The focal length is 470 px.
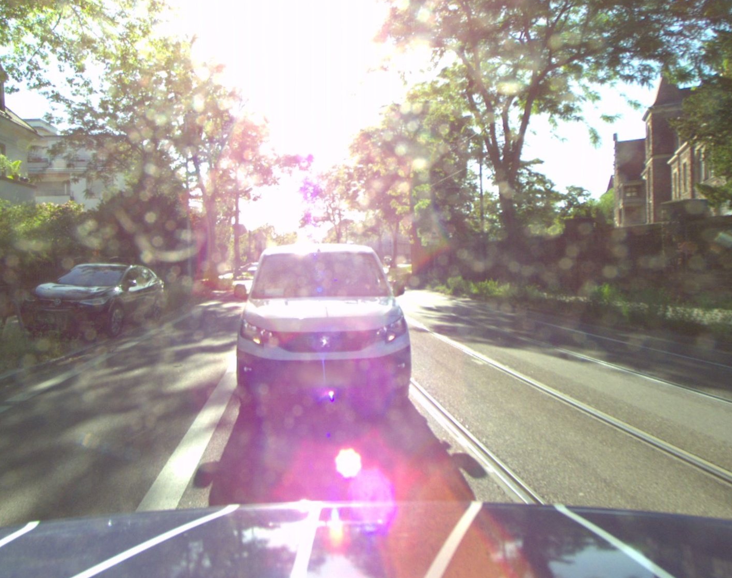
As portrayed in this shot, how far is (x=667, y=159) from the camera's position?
191 ft

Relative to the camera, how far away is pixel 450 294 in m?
21.1

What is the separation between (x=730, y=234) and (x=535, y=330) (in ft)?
17.3

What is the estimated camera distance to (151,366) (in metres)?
7.71

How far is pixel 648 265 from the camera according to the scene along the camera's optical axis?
14853 mm

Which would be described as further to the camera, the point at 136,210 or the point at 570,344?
the point at 136,210

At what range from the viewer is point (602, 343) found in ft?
32.3

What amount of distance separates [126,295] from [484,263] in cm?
1973

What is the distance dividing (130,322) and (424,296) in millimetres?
13526

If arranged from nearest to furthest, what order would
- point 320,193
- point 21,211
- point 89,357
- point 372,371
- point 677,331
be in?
point 372,371, point 89,357, point 677,331, point 21,211, point 320,193

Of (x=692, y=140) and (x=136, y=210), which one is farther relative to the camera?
(x=136, y=210)

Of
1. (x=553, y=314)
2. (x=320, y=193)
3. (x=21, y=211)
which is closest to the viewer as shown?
(x=553, y=314)

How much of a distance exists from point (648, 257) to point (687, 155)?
4030 cm

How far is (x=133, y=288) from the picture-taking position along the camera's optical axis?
10.5 meters

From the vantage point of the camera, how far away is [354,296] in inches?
250

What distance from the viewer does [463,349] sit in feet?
29.5

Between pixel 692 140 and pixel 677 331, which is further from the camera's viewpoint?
pixel 692 140

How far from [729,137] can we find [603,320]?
8836 millimetres

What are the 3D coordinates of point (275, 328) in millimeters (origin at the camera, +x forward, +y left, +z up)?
(4536, 906, -381)

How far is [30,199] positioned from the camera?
1967 centimetres

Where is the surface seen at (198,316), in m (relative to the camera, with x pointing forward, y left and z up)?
(14.69, 5.45, -0.86)

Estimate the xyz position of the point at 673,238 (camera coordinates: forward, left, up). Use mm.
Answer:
(13900, -8268, 1417)

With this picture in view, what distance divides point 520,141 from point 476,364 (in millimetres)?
9287
